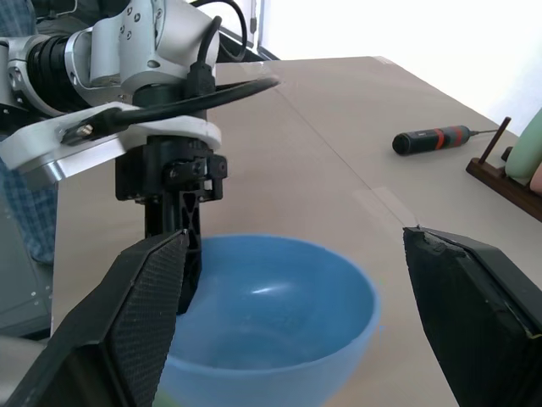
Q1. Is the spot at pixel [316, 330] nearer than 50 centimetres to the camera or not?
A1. Yes

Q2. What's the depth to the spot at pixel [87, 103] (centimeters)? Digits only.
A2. 27.0

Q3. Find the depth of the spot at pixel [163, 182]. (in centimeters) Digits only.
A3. 19.3

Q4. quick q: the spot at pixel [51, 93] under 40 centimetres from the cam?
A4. Yes

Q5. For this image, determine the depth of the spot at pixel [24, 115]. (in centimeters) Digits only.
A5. 27.4

